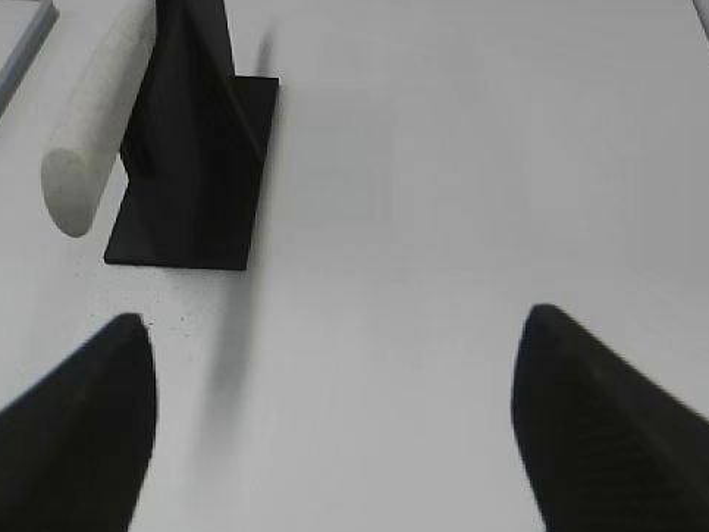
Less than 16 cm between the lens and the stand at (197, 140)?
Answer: no
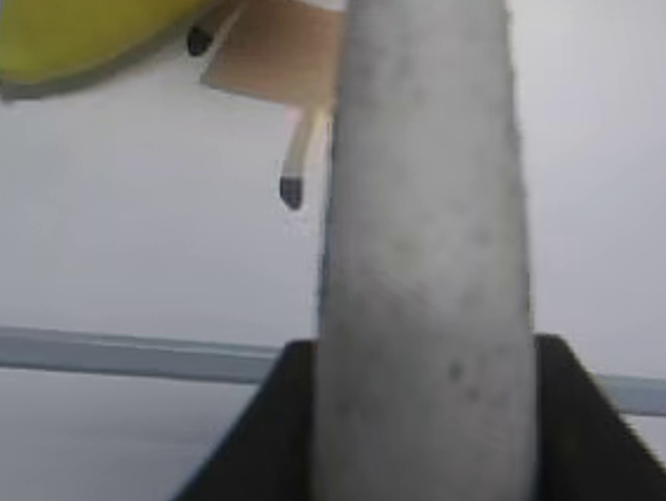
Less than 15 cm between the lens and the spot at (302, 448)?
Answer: yes
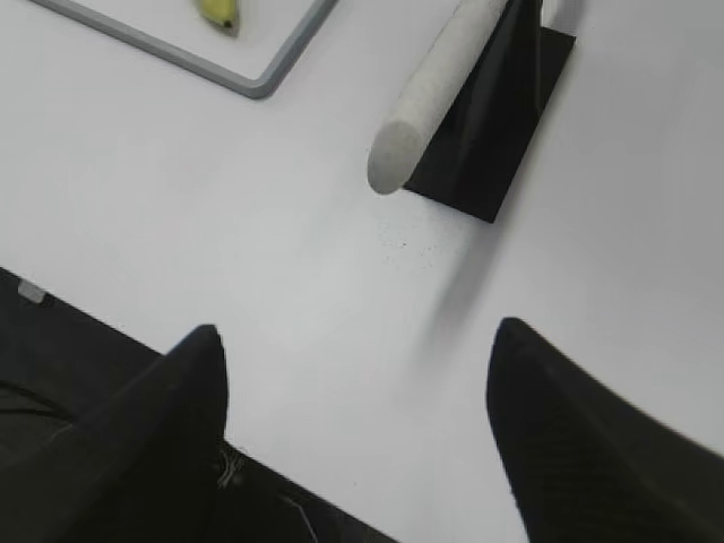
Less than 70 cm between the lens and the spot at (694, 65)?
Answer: yes
